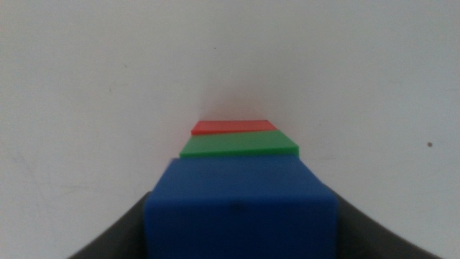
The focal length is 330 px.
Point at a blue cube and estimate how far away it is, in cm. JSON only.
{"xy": [240, 208], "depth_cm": 9.3}
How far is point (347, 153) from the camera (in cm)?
24.1
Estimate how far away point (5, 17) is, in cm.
21.8
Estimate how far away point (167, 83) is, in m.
0.228
